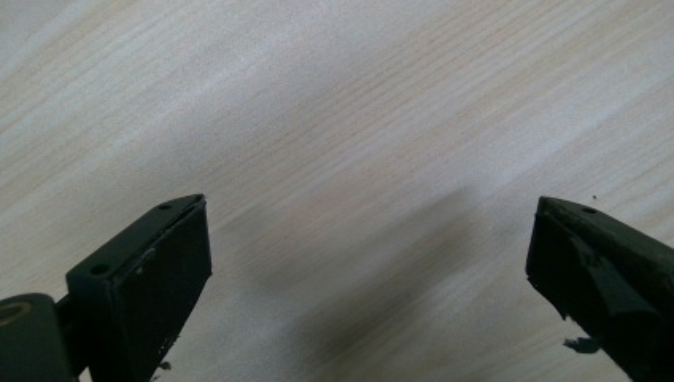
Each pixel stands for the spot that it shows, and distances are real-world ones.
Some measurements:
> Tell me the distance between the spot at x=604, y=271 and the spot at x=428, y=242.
Approximately 2.3 inches.
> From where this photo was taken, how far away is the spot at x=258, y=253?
Depth: 4.7 inches.
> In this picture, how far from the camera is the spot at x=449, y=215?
Approximately 4.7 inches.
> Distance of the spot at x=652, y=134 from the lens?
Estimated at 4.7 inches.
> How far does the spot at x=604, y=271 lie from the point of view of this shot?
I'd say 2.6 inches.
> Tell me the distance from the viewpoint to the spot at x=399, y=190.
About 4.7 inches.
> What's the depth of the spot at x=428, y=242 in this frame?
I'd estimate 4.7 inches.
